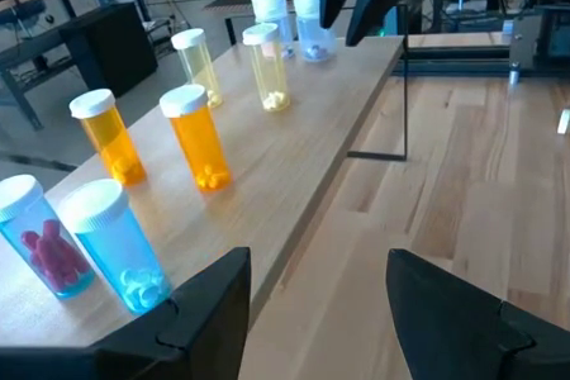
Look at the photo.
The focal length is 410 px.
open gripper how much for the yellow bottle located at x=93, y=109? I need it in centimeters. 2.3 centimeters
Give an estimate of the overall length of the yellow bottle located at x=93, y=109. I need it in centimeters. 6.6 centimeters
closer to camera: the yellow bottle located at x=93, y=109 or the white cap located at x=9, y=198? The white cap
